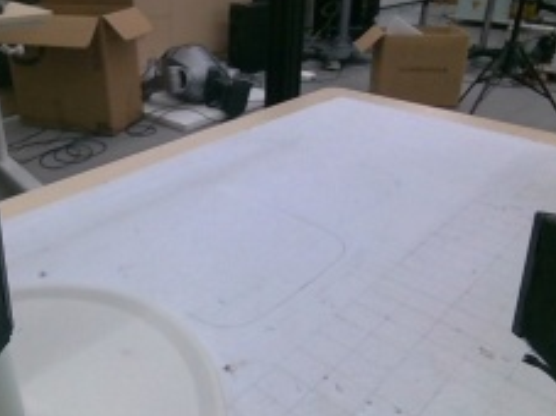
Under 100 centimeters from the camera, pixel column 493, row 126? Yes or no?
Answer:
yes
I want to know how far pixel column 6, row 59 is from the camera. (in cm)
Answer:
about 238.3 centimeters
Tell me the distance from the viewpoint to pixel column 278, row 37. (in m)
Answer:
about 1.537 meters
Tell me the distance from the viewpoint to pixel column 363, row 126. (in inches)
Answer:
about 25.7 inches
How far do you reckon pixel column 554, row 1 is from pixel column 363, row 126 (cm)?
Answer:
about 456.2 centimeters
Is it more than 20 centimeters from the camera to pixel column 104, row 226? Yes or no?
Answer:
yes
